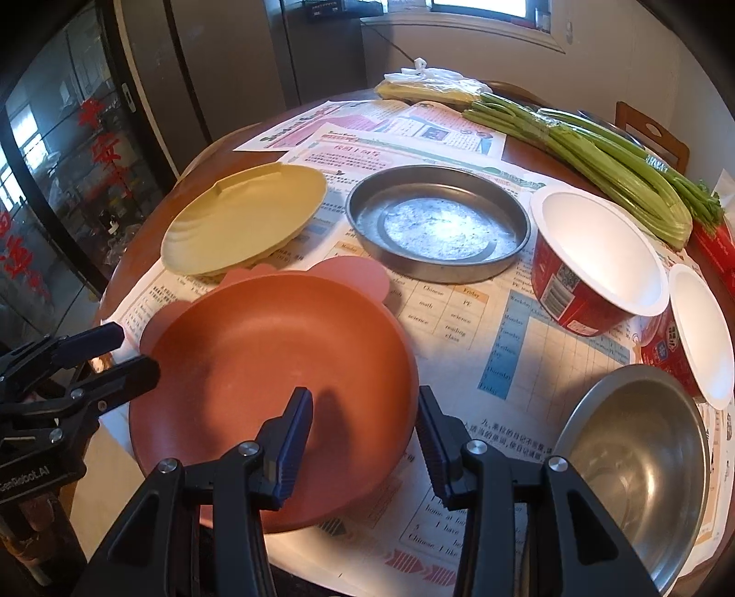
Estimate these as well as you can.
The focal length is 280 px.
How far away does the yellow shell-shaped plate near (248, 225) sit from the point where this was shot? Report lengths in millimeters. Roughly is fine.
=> 212
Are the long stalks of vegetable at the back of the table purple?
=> No, the vegetable stalks are green.
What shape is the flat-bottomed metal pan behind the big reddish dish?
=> Round and shallow
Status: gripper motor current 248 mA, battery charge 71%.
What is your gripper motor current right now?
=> My gripper motor current is 248 mA.
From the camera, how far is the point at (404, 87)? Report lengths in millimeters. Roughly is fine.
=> 379
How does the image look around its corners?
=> The corners are darkened, with black areas at the edges of the wide-angle view.
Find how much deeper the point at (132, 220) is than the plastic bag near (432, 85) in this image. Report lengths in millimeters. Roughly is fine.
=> 774
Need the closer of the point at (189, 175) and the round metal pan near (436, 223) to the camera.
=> round metal pan near (436, 223)
